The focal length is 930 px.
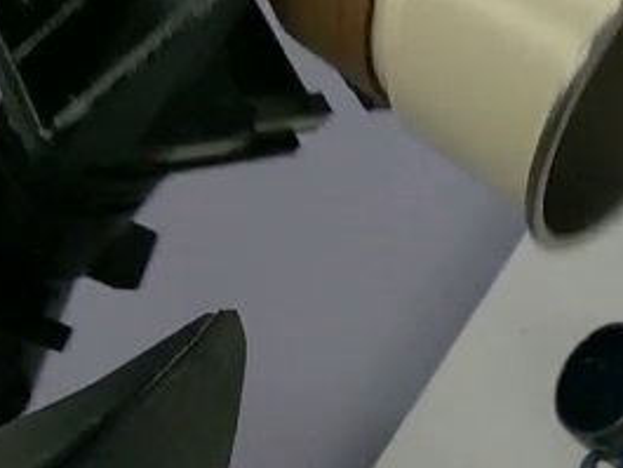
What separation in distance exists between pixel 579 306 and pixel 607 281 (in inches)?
1.17

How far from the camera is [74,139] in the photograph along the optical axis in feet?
0.68

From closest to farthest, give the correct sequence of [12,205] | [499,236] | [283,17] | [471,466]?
[283,17]
[12,205]
[471,466]
[499,236]

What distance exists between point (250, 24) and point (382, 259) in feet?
1.81

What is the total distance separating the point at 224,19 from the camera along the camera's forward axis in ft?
0.62

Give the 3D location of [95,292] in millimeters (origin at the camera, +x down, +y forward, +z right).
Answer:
(45, 760, -166)

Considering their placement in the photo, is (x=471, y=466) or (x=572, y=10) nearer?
(x=572, y=10)

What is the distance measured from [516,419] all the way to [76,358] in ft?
1.15

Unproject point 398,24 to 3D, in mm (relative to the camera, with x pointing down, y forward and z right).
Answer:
(-37, 162, 15)

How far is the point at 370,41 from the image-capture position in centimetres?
17.1

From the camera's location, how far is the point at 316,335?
816 mm

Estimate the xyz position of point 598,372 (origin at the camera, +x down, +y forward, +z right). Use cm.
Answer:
(8.6, 55.7, 17.7)

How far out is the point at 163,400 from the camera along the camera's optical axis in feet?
0.37

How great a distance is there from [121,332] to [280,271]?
0.445ft

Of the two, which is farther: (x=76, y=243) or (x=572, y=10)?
(x=76, y=243)

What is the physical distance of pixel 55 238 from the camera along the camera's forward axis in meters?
0.31

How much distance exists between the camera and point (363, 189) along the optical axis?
2.599 ft

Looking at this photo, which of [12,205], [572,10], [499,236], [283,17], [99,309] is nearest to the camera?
[572,10]

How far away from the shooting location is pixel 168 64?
0.20m

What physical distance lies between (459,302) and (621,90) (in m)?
0.67

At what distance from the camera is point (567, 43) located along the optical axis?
141 millimetres

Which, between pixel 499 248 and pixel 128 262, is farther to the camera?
pixel 499 248
